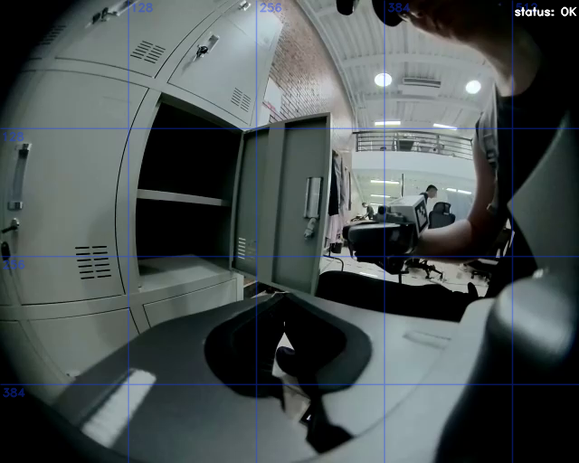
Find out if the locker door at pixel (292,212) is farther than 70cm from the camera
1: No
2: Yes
1: No
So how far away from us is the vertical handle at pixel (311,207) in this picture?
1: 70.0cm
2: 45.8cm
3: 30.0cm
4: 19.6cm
3: 30.0cm
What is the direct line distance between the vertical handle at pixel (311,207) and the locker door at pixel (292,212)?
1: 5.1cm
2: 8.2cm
1: 5.1cm
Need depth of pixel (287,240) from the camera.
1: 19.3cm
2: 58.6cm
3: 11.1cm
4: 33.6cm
4: 33.6cm
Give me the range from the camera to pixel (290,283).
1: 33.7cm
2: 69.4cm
1: 33.7cm
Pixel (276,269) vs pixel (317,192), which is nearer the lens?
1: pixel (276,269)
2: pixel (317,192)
2: pixel (317,192)
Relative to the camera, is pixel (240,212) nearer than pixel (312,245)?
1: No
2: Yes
1: No
